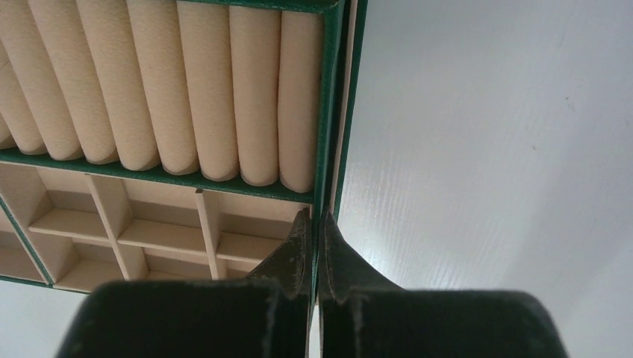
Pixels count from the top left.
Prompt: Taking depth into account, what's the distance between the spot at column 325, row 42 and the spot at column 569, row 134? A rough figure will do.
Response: approximately 171mm

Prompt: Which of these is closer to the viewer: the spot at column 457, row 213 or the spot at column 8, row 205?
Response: the spot at column 8, row 205

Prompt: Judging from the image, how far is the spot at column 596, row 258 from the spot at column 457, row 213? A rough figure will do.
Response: approximately 118mm

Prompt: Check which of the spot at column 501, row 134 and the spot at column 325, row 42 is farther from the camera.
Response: the spot at column 501, row 134

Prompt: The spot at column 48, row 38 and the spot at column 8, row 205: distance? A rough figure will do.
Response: approximately 89mm

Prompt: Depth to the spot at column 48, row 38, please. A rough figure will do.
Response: approximately 112mm

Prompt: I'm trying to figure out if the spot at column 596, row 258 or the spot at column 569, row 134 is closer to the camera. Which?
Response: the spot at column 569, row 134

